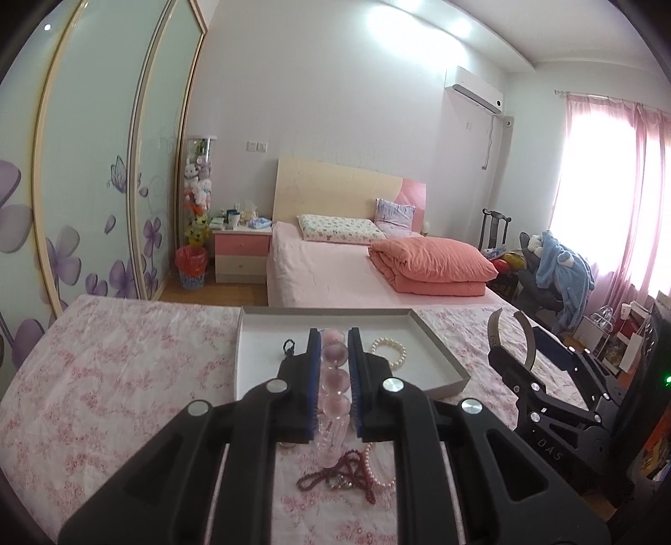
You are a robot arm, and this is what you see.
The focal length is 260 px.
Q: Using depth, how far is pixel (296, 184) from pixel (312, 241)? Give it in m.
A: 0.61
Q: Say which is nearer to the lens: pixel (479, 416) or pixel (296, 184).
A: pixel (479, 416)
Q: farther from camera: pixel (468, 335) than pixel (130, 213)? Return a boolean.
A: False
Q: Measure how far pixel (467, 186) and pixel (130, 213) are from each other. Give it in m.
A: 3.27
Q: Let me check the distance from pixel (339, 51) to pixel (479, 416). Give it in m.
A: 2.68
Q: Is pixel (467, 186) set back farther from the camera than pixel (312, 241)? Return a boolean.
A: True
